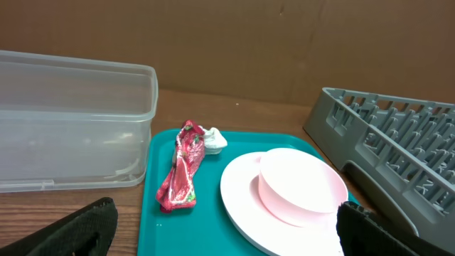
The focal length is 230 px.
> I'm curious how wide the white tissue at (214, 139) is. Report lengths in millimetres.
about 34 millimetres
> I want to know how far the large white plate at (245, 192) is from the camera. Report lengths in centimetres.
about 32.1 centimetres
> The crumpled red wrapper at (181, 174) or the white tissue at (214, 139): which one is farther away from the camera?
the white tissue
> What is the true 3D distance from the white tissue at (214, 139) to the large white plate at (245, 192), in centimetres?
about 9.8 centimetres
